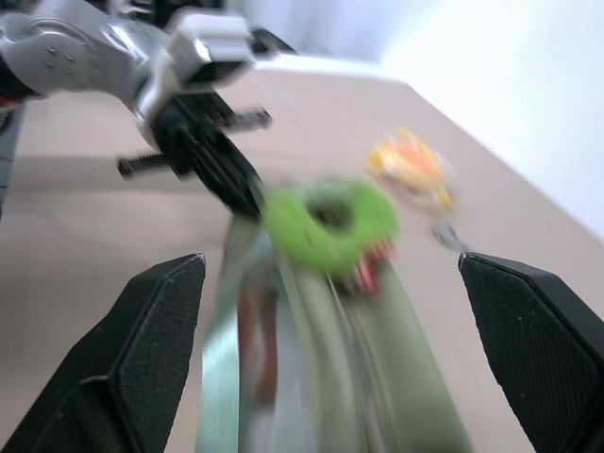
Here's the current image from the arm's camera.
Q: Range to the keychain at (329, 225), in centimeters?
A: 19.7cm, roughly.
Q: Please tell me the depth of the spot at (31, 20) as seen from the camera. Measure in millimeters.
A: 244mm from the camera.
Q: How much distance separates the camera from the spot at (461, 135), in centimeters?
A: That's 74.0cm.
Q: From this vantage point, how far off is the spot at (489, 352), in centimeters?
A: Maybe 8.9cm.
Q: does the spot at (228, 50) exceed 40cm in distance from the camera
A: No
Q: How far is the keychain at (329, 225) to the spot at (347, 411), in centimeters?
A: That's roughly 8.9cm.
